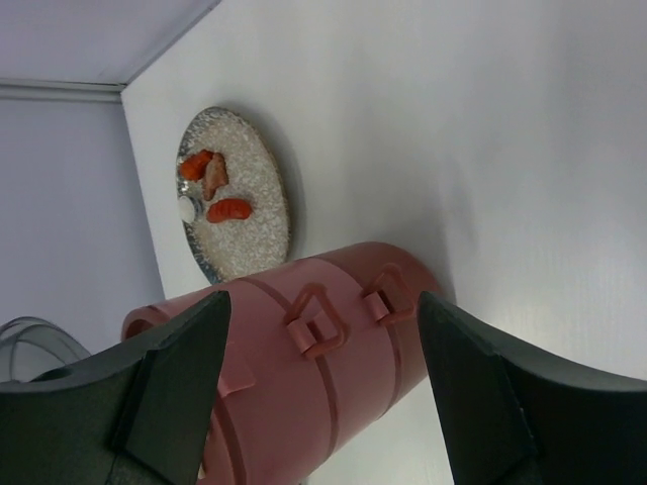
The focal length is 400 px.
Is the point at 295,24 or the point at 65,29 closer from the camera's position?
the point at 295,24

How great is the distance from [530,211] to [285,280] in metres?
0.185

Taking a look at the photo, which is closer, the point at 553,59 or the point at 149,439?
the point at 149,439

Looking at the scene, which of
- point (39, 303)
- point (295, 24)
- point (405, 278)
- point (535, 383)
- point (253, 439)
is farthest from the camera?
point (39, 303)

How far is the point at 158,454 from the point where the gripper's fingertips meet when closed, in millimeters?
77

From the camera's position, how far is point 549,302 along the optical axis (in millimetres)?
293

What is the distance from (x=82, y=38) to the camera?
1.837 feet

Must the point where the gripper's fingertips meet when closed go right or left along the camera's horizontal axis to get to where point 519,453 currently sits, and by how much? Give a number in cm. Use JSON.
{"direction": "right", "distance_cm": 3.7}

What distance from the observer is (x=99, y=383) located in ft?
0.214

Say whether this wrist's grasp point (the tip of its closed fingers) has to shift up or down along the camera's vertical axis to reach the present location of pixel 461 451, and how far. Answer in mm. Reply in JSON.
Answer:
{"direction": "down", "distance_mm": 34}

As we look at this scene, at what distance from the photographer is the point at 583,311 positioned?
0.912 ft

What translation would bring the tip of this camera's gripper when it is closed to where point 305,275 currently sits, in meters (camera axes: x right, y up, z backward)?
(-0.014, -0.001, -0.133)

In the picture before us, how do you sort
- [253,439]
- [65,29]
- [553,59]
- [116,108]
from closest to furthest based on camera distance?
[253,439] < [553,59] < [65,29] < [116,108]

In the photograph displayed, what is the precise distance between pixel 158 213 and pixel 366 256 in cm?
55.9

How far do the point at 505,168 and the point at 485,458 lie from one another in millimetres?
254

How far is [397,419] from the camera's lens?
42.6 centimetres

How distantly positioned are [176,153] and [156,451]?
0.640m

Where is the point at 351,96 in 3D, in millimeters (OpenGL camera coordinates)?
(23, 145, -381)

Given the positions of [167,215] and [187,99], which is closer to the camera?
[187,99]

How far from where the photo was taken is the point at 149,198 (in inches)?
30.33

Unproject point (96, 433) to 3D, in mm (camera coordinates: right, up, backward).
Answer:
(-37, -30, -63)

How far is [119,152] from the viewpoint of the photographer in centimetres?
79.9

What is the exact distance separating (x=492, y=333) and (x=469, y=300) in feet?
0.832

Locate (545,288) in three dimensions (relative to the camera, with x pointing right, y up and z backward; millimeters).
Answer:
(162, -31, -293)

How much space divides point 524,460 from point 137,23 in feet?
2.138

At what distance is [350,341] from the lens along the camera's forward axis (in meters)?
0.256

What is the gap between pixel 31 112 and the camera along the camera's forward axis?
697mm
